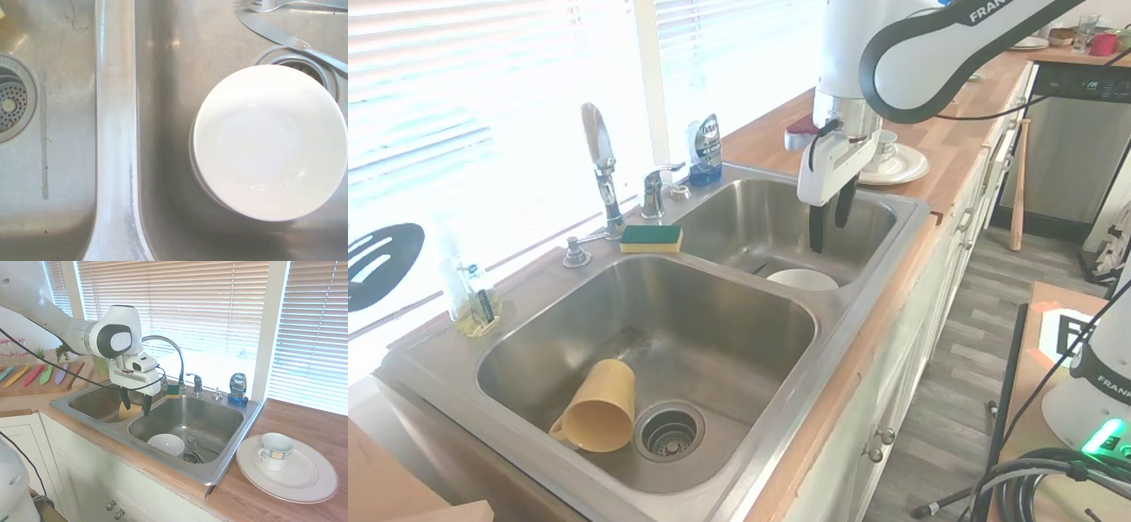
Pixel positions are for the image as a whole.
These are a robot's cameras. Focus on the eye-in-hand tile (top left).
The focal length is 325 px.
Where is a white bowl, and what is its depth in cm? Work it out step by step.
Position in the image: (269, 143)
Edges: (269, 65), (269, 220)
Apparent span = 220 - 65 = 155 px
Real span ≈ 14.7 cm
Distance from the camera = focal length · real span / apparent span = 325 · 14.7 / 155 = 30.8 cm
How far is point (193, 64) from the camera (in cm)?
41.2
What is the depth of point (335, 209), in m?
0.40
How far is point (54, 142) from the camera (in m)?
0.41
